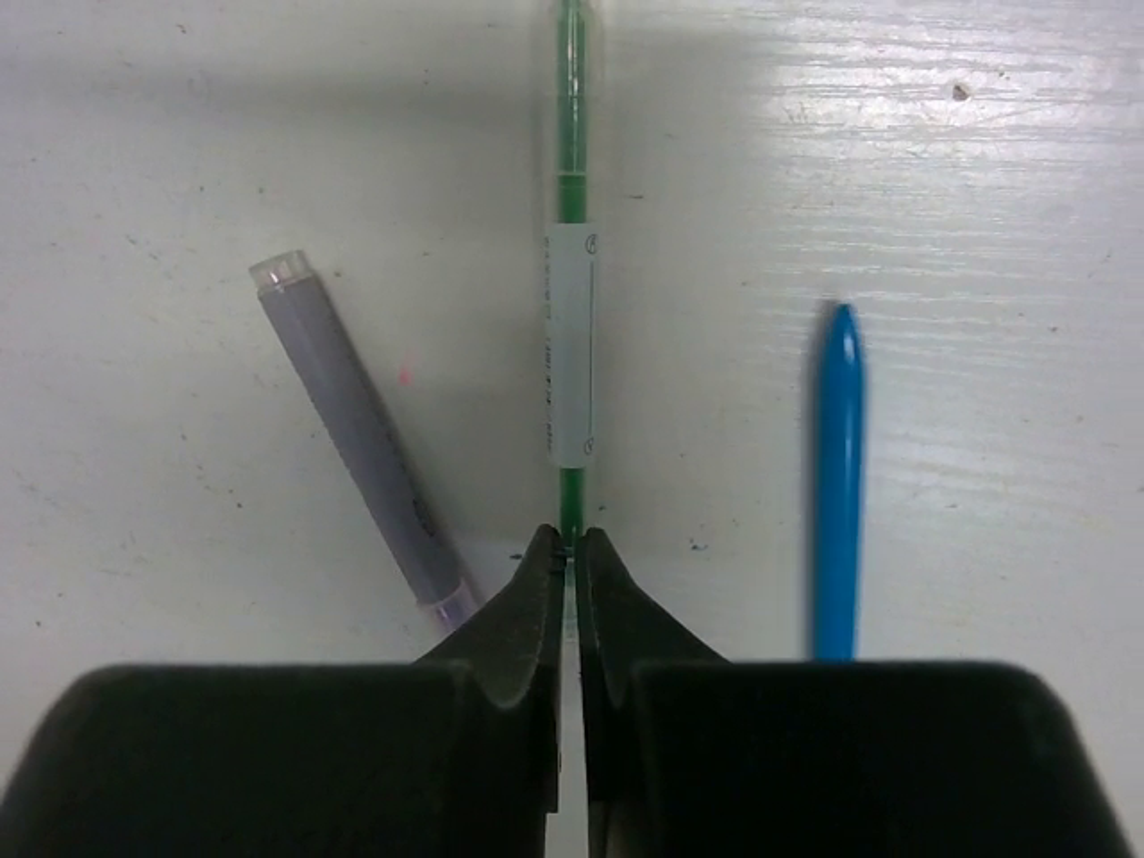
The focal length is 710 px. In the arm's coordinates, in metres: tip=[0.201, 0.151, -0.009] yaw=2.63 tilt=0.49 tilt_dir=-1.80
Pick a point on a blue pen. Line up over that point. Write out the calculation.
Blue pen: at (841, 428)
Going straight down, the gripper lands at: (577, 523)
Error right in the picture ≈ 0.053 m
Error up in the picture ≈ 0.026 m
Picture right, in the arm's axes = (cos(yaw), sin(yaw)) = (cos(2.63), sin(2.63)) = (-0.872, 0.490)
Picture up, in the arm's axes = (-sin(yaw), cos(yaw)) = (-0.490, -0.872)
Move = error right * picture right + error up * picture up = 0.053 * (-0.872, 0.490) + 0.026 * (-0.490, -0.872) = (-0.059, 0.003) m
New position = tip + move = (0.201, 0.151) + (-0.059, 0.003) = (0.142, 0.154) m
Distance to move = sqrt((-0.059)^2 + 0.003^2) = 0.059 m
Lined up already (within 0.02 m)? 0.059 >= 0.02, so no
